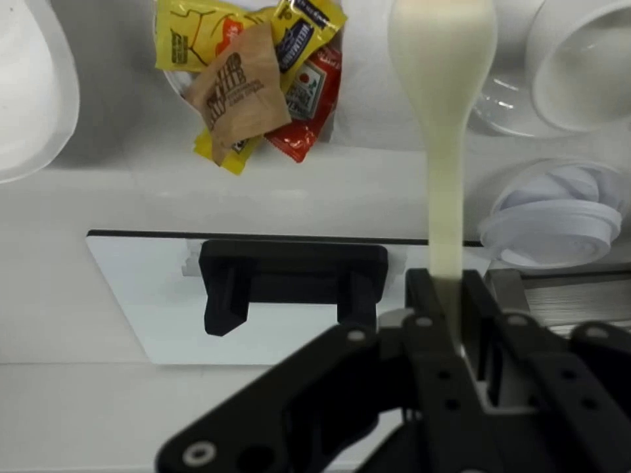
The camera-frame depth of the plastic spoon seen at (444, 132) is 15.2 cm.
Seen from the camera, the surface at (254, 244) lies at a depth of 34.2 cm.
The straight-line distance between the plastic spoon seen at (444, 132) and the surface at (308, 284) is 22.5 cm.
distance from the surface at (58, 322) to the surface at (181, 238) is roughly 18.0 cm
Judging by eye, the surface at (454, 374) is 9.5 cm from the camera.
